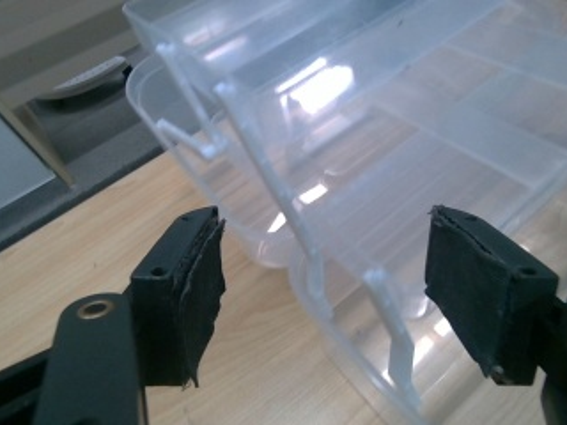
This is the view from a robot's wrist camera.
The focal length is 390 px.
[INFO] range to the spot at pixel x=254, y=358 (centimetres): 28.3
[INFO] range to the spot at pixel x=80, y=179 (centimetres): 139.9
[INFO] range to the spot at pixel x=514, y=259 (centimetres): 7.3
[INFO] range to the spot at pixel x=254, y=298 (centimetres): 31.3
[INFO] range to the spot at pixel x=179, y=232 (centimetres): 8.7
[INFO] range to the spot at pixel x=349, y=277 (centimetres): 30.8
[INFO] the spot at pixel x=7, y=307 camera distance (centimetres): 35.3
